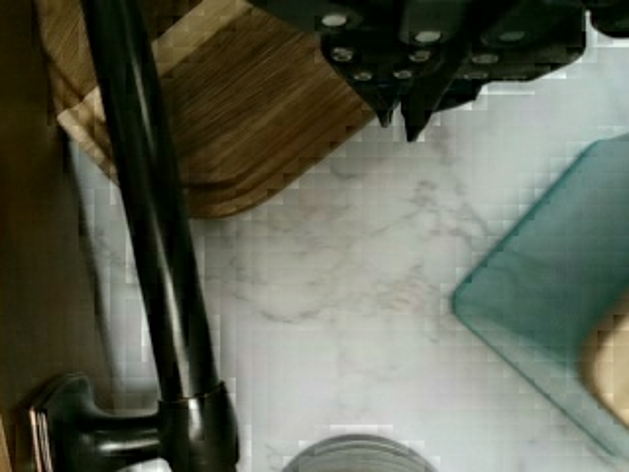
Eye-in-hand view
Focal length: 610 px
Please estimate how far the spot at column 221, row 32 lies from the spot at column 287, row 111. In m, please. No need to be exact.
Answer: 0.05 meters
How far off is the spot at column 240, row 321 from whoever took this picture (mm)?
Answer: 295 millimeters
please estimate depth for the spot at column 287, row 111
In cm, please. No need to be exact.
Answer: 28 centimeters
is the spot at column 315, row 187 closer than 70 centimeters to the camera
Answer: Yes
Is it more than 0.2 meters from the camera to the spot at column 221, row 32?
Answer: Yes
